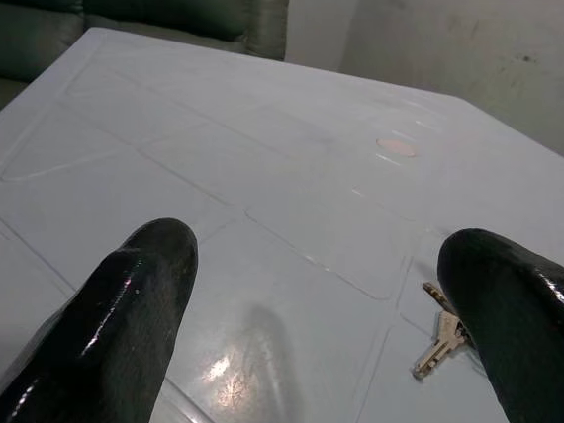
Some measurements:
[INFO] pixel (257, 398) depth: 156 mm
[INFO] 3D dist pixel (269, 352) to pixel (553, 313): 129 mm
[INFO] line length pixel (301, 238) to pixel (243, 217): 40 mm
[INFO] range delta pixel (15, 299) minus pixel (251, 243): -69 mm
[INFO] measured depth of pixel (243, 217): 265 mm
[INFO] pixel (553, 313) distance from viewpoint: 65 mm
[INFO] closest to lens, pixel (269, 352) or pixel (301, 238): Pixel (269, 352)
